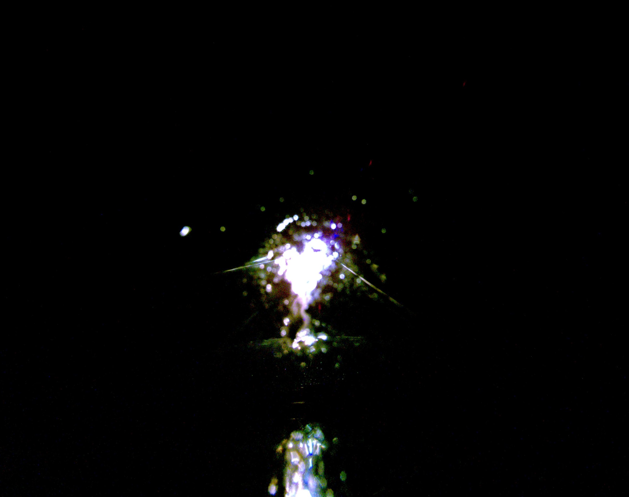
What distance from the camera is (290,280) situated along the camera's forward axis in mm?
12102

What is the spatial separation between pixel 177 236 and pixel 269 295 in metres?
83.2

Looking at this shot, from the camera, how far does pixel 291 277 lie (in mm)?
13044

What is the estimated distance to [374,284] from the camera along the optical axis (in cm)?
959

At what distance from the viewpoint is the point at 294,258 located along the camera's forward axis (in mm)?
34275

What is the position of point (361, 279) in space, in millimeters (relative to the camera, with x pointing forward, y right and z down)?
(11725, 2141, 1593)

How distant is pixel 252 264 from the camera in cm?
2547

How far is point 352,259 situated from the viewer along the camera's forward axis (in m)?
29.1

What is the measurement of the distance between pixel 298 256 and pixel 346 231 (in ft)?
37.6

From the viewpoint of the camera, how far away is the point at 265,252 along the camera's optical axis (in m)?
34.9

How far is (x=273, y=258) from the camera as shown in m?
37.4

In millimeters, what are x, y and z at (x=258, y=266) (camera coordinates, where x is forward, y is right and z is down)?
(23145, -5992, 1903)

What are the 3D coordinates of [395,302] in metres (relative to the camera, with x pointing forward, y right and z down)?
(6.56, 2.14, 1.54)

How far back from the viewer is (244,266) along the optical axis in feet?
74.3
